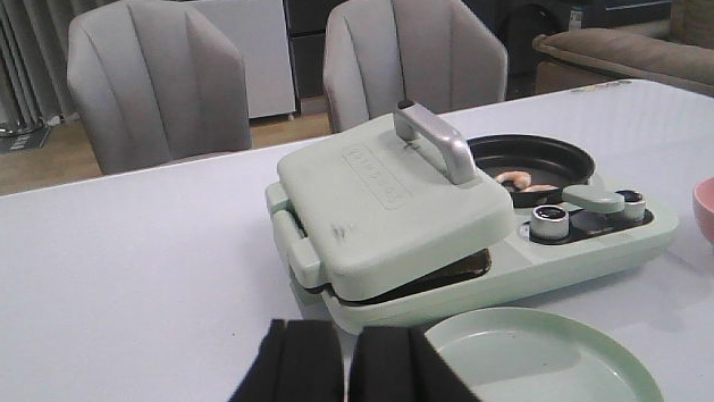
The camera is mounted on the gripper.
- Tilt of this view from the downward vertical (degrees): 64
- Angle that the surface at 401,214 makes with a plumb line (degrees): 76
